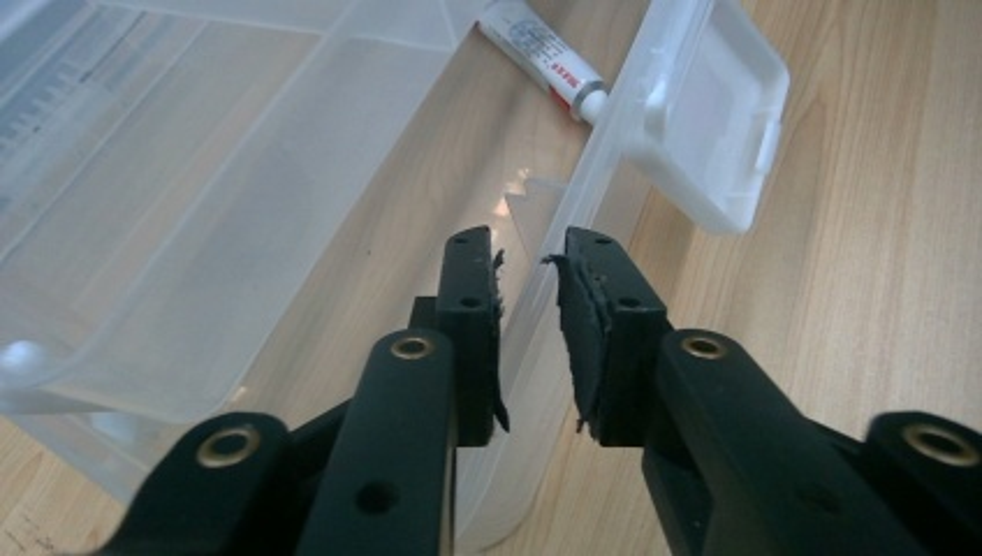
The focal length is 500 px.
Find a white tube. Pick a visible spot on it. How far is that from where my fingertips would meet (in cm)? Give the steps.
Where the fingertips would meet: pixel (535, 287), depth ≈ 11.2 cm
White tube: pixel (517, 28), depth ≈ 27.0 cm
Forward = object depth - fingertip depth = 27.0 - 11.2 = 15.8 cm
Right of the fingertips ≈ 0.4 cm
Down from the fingertips ≈ -13.6 cm
Distance = sqrt(forward^2 + right^2 + down^2) = sqrt(15.8^2 + 0.4^2 + (-13.6)^2) = 20.9 cm
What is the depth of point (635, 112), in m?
0.13
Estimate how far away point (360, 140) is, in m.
0.28
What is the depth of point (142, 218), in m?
0.29
